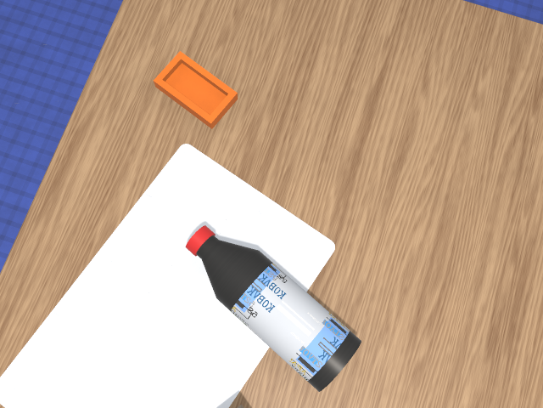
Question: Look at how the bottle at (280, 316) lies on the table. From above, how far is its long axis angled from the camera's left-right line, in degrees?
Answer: 41°

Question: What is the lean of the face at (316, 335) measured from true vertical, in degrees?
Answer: 83°

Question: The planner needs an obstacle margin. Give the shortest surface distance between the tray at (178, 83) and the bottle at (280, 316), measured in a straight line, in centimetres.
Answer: 12 centimeters

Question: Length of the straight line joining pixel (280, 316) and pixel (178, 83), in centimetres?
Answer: 29 centimeters

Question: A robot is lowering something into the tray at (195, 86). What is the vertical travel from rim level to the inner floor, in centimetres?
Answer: 1 centimeter

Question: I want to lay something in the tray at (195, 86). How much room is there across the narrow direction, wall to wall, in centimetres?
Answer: 3 centimeters

